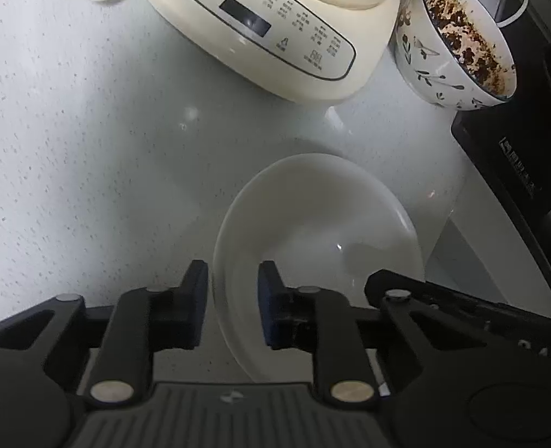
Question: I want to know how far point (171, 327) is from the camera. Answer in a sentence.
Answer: In this image, the depth of point (171, 327) is roughly 100 millimeters.

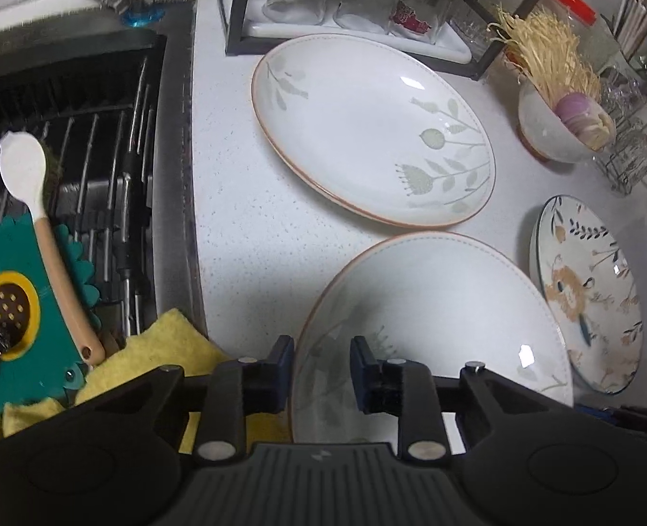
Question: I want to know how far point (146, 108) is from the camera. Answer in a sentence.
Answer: In this image, the depth of point (146, 108) is roughly 224 millimeters.

